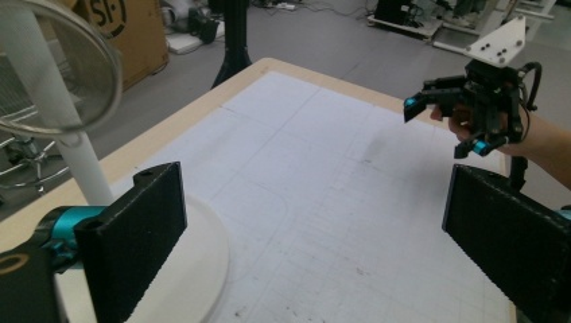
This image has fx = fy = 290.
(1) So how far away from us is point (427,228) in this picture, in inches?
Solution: 16 in, roughly.
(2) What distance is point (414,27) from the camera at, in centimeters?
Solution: 302 cm.
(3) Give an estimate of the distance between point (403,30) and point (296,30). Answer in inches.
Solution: Looks like 45 in.
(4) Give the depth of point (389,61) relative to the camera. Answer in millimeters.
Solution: Approximately 2489 mm.
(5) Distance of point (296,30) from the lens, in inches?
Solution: That's 111 in.
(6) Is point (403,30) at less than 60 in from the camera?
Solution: no
